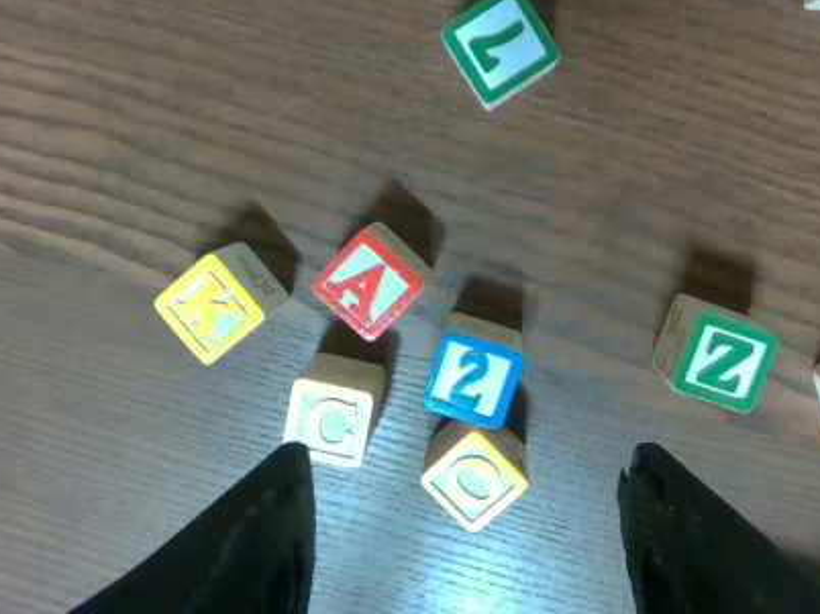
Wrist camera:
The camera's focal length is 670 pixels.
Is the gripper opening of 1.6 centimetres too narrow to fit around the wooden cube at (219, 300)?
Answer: yes
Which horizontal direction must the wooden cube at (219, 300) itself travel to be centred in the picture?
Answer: right
